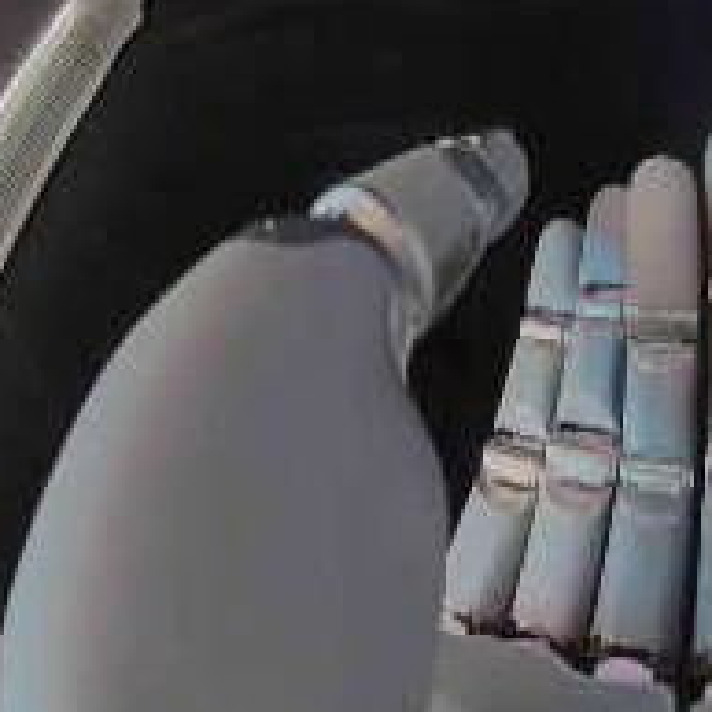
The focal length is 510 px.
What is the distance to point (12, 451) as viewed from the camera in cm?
88.4

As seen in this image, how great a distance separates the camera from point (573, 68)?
687mm

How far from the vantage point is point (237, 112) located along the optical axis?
97.1cm

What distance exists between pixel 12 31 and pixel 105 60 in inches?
11.85

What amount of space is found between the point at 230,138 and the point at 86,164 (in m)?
0.49

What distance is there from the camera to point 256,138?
0.92m

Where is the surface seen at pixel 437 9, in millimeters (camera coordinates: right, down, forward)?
(146, -532, 857)

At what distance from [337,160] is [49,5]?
114.5 centimetres

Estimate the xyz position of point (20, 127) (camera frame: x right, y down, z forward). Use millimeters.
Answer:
(-955, -502, 1184)

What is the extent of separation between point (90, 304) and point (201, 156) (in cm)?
32.7

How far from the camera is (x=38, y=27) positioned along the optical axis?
120.1 centimetres

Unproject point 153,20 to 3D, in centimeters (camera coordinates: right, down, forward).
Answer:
(-64.6, -82.4, 135.8)

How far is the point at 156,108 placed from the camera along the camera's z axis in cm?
111.4

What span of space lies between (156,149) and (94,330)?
1.191ft

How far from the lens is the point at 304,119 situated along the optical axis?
0.88 meters

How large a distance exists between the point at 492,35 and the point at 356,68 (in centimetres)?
25.9

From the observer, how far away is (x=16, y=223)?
1190 mm

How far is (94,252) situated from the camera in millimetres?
993
